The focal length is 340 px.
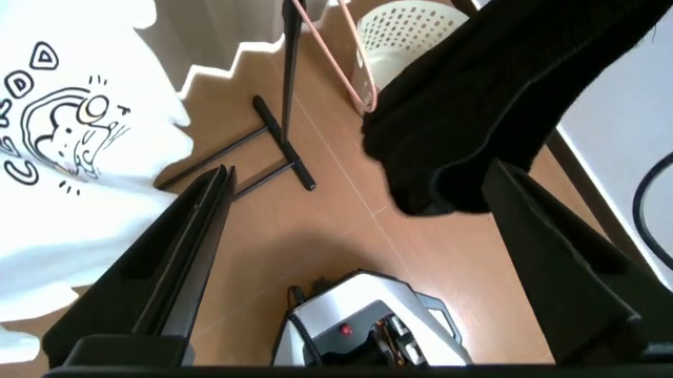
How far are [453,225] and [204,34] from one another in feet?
3.67

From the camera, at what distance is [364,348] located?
0.98 m

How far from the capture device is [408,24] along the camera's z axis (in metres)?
1.22

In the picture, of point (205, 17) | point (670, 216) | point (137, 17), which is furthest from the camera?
point (670, 216)

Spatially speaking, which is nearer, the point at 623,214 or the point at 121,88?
the point at 121,88

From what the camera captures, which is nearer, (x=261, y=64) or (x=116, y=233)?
(x=116, y=233)

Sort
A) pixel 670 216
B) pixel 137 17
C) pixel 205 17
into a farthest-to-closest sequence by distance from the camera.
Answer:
pixel 670 216 > pixel 205 17 > pixel 137 17

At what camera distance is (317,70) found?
1374mm

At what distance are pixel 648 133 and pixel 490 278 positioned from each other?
727mm

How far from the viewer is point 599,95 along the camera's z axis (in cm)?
119.8

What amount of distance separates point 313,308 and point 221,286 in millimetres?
401

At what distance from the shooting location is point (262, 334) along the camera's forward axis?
47.11 inches

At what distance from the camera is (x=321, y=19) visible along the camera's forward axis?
1.41 metres

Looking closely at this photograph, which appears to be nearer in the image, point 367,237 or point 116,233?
point 116,233

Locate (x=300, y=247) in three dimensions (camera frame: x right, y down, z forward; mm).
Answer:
(-122, 214, 1265)

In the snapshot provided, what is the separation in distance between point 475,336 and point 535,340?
0.848 ft

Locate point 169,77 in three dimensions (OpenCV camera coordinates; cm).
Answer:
(-53.6, -36.7, 112.0)

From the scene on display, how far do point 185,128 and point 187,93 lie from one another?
0.447 feet

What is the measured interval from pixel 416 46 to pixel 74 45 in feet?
3.83

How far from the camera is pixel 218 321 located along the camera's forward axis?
1.18 m

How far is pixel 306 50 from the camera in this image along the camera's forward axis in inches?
54.32

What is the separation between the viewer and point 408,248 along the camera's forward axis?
4.342ft

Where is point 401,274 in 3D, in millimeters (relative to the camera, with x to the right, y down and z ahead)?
(257, 325, 1301)
